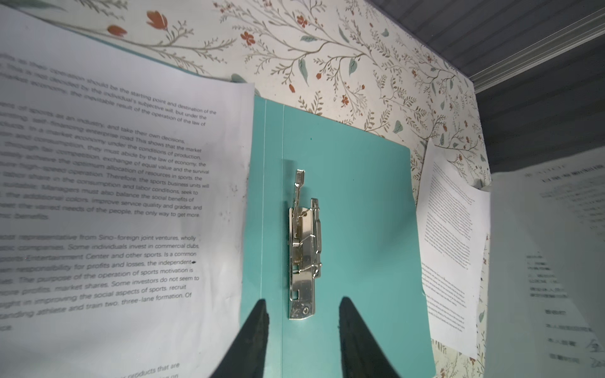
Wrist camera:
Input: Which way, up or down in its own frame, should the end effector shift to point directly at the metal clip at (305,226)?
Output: down
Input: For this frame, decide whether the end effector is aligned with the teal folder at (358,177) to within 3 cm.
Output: no
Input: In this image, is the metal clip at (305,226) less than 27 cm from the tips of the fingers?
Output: yes
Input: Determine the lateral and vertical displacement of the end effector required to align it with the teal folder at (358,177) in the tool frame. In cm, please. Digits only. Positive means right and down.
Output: [7.5, 2.4]
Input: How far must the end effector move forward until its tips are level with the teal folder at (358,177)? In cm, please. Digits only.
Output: 19.0
